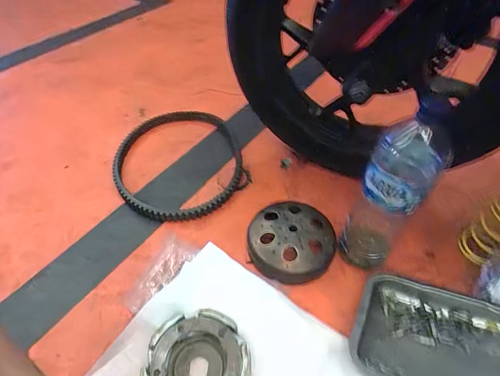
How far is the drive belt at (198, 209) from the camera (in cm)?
73.0
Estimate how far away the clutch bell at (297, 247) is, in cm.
57.4
